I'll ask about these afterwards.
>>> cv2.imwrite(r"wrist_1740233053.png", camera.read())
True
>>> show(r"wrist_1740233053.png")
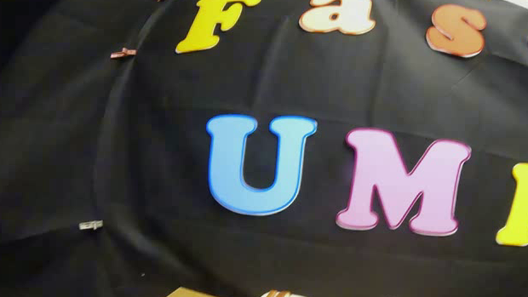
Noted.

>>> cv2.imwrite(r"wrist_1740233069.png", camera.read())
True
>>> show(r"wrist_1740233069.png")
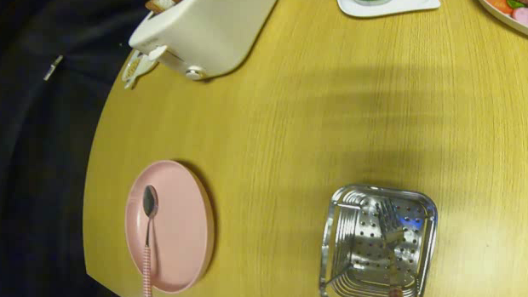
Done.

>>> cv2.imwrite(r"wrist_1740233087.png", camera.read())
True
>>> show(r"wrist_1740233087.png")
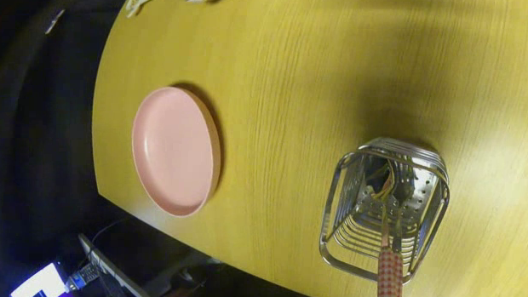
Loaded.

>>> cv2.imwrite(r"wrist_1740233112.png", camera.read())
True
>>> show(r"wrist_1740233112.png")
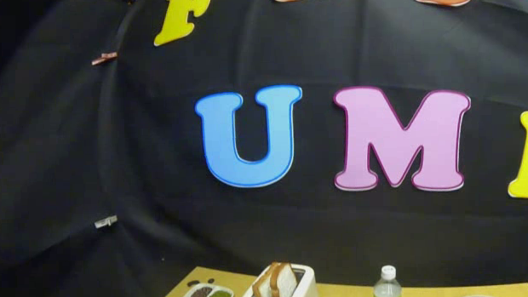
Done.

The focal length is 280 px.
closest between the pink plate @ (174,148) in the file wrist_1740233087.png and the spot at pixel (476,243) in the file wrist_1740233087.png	The spot at pixel (476,243) in the file wrist_1740233087.png
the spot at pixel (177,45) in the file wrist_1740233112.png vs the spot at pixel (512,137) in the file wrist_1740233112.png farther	The spot at pixel (177,45) in the file wrist_1740233112.png
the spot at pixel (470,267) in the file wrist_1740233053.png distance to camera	64.6cm
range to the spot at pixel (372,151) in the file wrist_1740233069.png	28.4cm
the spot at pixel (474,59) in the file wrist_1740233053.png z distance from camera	73.3cm
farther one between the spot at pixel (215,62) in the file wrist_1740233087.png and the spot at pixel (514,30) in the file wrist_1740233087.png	The spot at pixel (215,62) in the file wrist_1740233087.png
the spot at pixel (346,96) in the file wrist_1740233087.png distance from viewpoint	26.8cm
